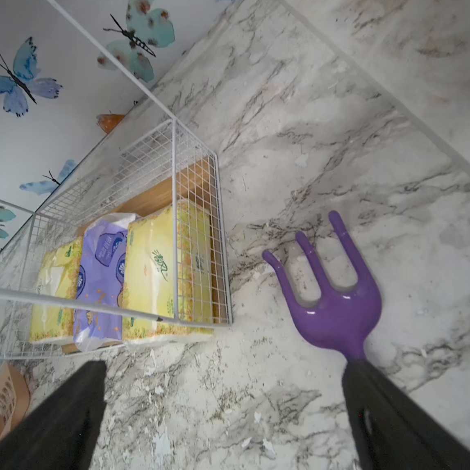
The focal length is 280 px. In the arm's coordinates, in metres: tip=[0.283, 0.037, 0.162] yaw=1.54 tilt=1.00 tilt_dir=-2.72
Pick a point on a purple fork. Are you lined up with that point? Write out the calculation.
Purple fork: pixel (334, 325)
Going straight down, the gripper lands at: (332, 361)
Error right in the image ≈ 0.009 m
Error up in the image ≈ 0.024 m
Image right, in the arm's axes = (cos(yaw), sin(yaw)) = (cos(1.54), sin(1.54)) = (0.031, 1.000)
Image up, in the arm's axes = (-sin(yaw), cos(yaw)) = (-1.000, 0.031)
Move = error right × image right + error up × image up = 0.009 × (0.031, 1.000) + 0.024 × (-1.000, 0.031) = (-0.024, 0.010) m
New position = tip + move = (0.283, 0.037) + (-0.024, 0.010) = (0.259, 0.047) m
Length of the move = √((-0.024)² + 0.010²) = 0.026 m
Lined up (within 0.02 m)? 0.026 ≥ 0.02, so no
